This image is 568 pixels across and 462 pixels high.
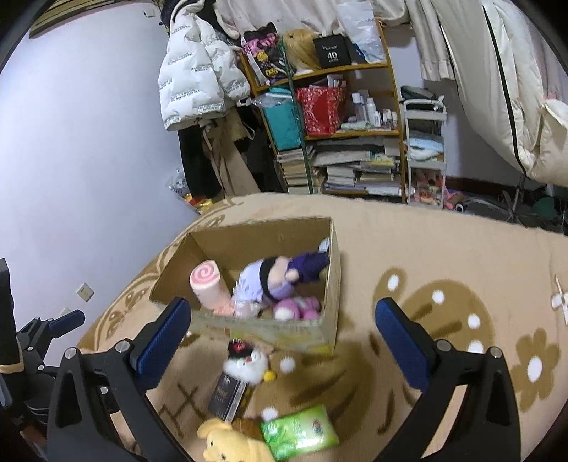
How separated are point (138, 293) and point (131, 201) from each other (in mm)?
839

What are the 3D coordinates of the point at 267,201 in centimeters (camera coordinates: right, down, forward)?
(-4.4, -9.6, 60.5)

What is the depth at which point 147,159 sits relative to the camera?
1.065 metres

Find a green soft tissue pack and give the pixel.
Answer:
(300, 432)

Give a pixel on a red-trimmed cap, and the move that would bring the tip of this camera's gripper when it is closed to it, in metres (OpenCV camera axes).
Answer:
(238, 348), offset (-0.058, 0.108, 0.124)

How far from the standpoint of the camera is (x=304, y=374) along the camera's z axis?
239mm

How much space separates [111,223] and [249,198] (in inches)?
36.03

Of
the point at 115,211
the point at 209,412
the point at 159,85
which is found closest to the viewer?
the point at 209,412

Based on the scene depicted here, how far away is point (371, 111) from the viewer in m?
0.871

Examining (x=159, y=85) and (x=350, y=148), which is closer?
(x=159, y=85)

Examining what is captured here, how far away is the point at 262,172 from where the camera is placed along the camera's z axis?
1295 mm

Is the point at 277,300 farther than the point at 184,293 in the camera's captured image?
No

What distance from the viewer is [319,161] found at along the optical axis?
109.8 cm

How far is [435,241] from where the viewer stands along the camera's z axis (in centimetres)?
32.6

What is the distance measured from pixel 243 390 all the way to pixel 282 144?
3.539ft

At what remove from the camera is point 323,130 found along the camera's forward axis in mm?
962

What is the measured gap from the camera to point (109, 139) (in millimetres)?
842

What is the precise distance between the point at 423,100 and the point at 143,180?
147.2 centimetres

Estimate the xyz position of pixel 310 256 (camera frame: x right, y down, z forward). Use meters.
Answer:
(0.028, 0.021, 0.225)
